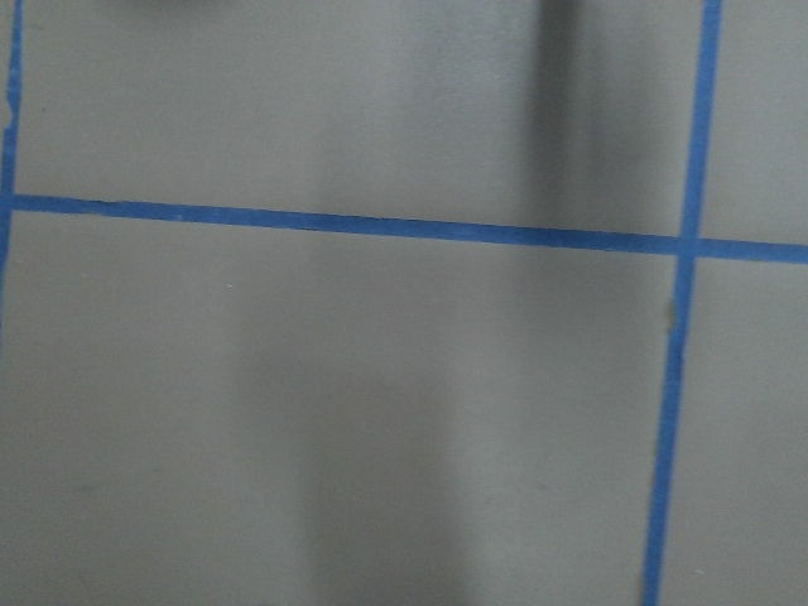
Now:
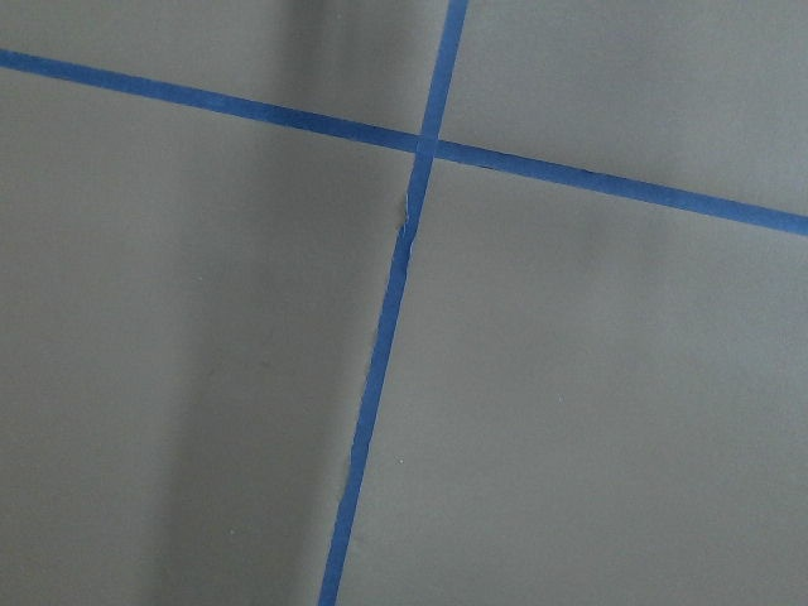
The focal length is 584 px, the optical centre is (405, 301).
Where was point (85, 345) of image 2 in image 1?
[274, 457]
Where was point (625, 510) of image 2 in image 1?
out of view
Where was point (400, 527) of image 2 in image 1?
out of view
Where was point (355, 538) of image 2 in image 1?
out of view
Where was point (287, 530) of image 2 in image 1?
out of view
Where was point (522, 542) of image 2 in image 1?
out of view
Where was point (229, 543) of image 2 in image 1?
out of view
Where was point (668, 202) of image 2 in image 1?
out of view
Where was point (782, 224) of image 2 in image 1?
out of view
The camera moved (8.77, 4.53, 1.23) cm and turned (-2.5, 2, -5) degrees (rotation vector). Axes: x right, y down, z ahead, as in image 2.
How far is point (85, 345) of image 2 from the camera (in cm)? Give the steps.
In image 1: (274, 457)
Lens distortion: small
Corrected for the turn = (274, 457) rotated by (2.5, -2, 5) degrees = (242, 418)
Shift in x = 242 - 85 = 157 px
Pixels from centre = 242 - 405 = -163 px
Depth = (focal length * move right - pixels from centre * move ahead) / shift = (584 * 8.77 - (-163) * 1.23) / 157 = (5121.68 - (-200.49)) / 157 = 5322.17 / 157 = 33.9 cm
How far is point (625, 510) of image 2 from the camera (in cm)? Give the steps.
In image 1: out of view, so can't triangulate
Depth ~ 33.1 cm
